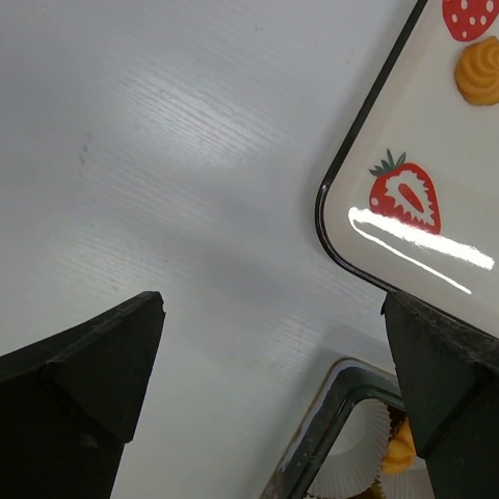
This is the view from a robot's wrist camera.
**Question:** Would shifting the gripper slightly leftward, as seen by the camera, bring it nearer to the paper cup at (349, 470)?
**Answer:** no

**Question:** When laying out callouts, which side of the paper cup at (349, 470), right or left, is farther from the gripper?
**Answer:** right

